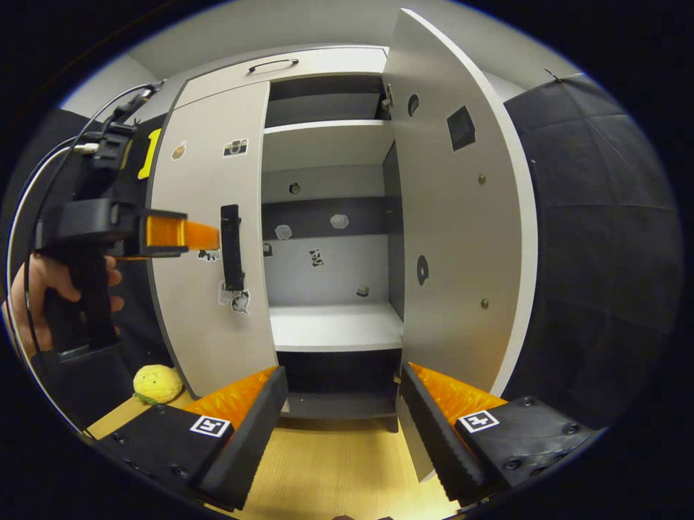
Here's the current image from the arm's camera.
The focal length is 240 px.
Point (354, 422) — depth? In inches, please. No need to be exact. 18 inches.
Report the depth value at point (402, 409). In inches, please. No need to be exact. 14 inches.
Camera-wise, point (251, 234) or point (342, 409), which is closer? Point (251, 234).
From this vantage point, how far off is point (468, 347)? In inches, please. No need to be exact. 6 inches.
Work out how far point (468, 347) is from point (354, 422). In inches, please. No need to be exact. 20 inches.
